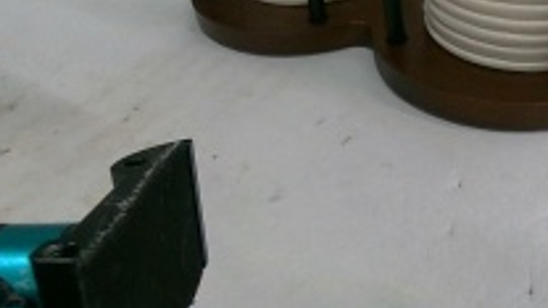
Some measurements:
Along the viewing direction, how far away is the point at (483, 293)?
135 millimeters

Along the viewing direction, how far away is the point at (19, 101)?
252 millimeters

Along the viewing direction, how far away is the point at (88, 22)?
299 millimeters

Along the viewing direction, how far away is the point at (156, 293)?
93 millimeters

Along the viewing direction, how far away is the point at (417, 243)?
152 millimeters

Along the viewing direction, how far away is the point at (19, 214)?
196 millimeters

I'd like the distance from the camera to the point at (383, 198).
168 millimeters

